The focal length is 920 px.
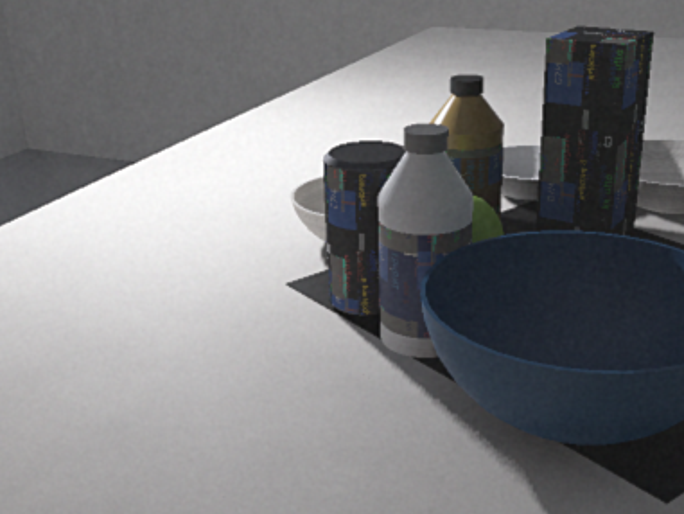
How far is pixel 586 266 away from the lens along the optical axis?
24.90 inches

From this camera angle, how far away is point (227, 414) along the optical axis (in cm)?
58.2

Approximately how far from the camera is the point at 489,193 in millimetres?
825

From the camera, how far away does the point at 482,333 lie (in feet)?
2.010

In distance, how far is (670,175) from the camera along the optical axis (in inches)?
37.26

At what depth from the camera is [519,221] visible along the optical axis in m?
0.867

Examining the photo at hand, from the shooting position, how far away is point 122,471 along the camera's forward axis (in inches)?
20.90

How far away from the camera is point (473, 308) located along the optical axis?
0.615m

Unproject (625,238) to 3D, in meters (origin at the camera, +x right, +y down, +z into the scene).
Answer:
(0.193, -0.013, 0.618)

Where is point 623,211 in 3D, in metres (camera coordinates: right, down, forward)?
(0.251, -0.041, 0.809)

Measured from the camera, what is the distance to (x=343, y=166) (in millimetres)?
651
